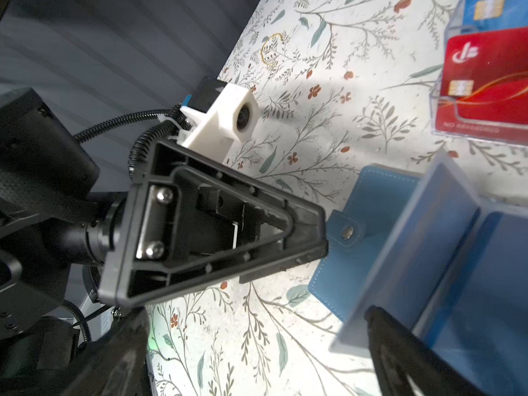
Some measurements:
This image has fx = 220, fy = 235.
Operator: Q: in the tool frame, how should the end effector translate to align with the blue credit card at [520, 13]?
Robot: Right: 12.9cm, up: 11.2cm
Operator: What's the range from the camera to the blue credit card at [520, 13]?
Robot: Approximately 10.8cm
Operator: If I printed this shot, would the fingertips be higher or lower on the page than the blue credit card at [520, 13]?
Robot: Lower
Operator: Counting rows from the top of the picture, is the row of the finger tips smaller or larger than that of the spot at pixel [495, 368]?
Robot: Smaller
